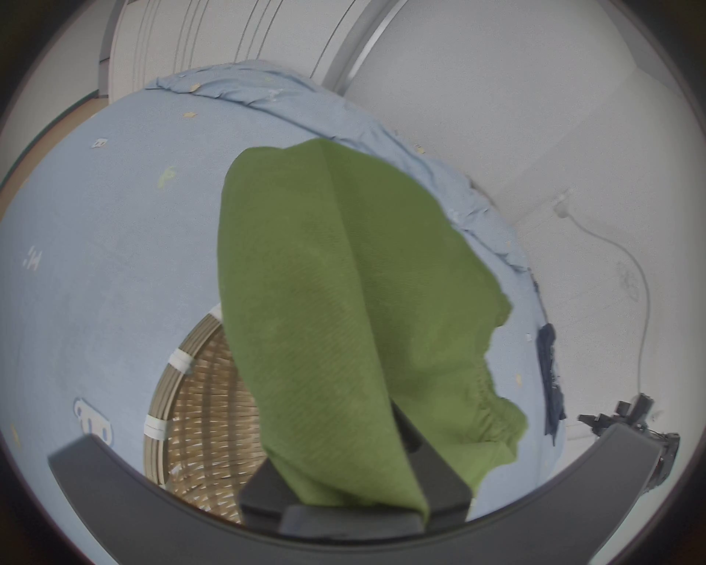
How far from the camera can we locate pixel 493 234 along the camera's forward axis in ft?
2.062

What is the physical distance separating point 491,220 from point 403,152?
473 mm

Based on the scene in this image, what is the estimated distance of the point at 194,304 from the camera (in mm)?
143

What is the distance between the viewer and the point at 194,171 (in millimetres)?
196

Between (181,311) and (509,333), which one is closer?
(181,311)

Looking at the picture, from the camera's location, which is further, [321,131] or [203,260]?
[321,131]

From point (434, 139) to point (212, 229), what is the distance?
5.236ft

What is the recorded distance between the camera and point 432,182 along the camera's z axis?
1.658 ft

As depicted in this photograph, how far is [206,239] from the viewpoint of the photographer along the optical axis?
0.173 m

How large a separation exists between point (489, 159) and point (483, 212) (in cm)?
108.7

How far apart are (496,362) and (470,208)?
507 mm

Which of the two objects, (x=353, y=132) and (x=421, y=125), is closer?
(x=353, y=132)

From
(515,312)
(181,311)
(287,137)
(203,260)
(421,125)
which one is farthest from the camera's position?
(421,125)

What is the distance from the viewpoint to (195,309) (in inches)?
5.59

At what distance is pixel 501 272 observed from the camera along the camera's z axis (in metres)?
0.605

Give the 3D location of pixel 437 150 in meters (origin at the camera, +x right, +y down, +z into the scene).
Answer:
(0.656, -1.017, 1.216)

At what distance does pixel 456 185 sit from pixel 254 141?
65.4 cm

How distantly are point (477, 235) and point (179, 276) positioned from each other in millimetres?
772

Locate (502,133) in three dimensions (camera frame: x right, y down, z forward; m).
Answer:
(1.142, -1.137, 0.970)

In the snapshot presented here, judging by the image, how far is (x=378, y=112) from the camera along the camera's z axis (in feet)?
3.452

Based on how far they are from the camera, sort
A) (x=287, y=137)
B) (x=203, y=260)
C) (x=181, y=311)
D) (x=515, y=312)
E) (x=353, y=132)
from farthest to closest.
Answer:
(x=515, y=312) > (x=353, y=132) > (x=287, y=137) > (x=203, y=260) > (x=181, y=311)

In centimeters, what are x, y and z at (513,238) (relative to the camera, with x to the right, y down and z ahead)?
(77.4, -21.5, 73.7)

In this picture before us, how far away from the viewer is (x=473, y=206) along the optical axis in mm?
595
